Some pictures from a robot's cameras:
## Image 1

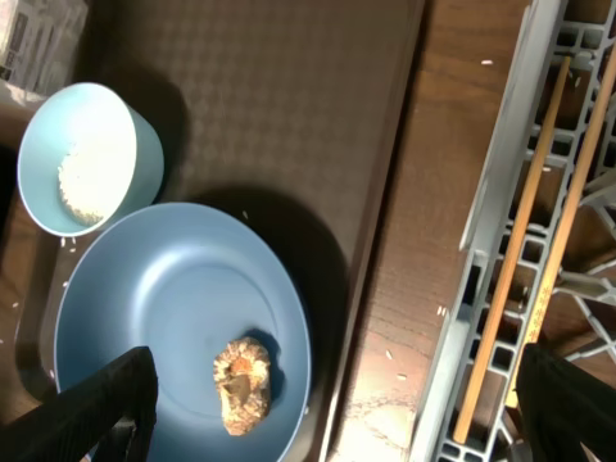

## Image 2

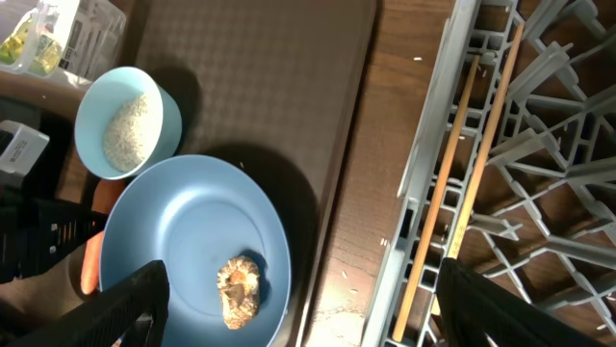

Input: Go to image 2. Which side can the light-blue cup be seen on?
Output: left
